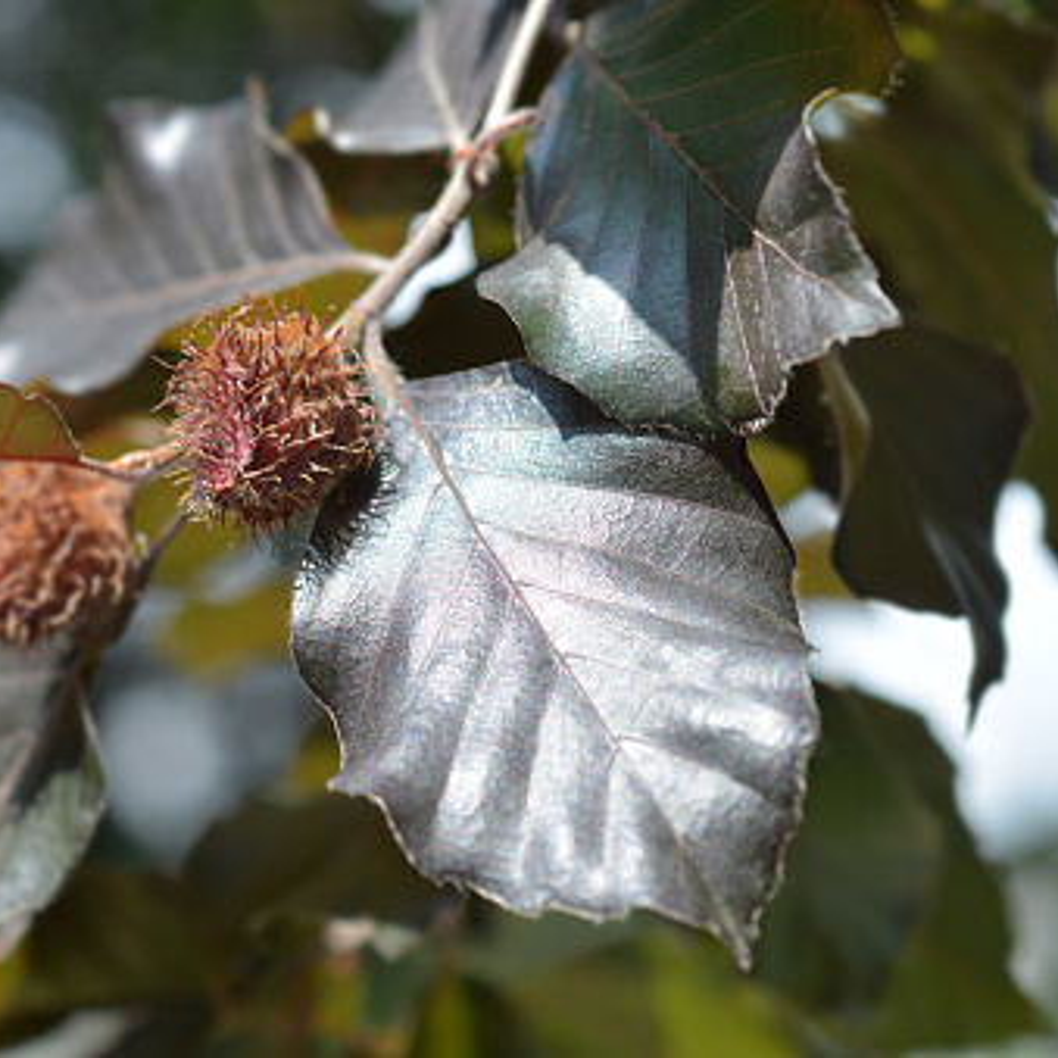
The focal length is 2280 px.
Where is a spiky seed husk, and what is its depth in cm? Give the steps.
Pixel: (266, 416)
Edge pixels: (248, 529), (285, 307)
Size in pixels = sqrt((285 - 248)^2 + (529 - 307)^2) = 225 px
Real size ≈ 2.5 cm
Distance from the camera = focal length * real size / size in pixels = 2280 * 2.5 / 225 = 25.3 cm
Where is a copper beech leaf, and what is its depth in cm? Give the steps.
Pixel: (563, 656)
Edge pixels: (388, 407), (750, 950)
Size in pixels = sqrt((750 - 388)^2 + (950 - 407)^2) = 653 px
Real size ≈ 6.7 cm
Distance from the camera = focal length * real size / size in pixels = 2280 * 6.7 / 653 = 23.4 cm
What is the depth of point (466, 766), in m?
0.232
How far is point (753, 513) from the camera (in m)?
0.233
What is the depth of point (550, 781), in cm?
22.9
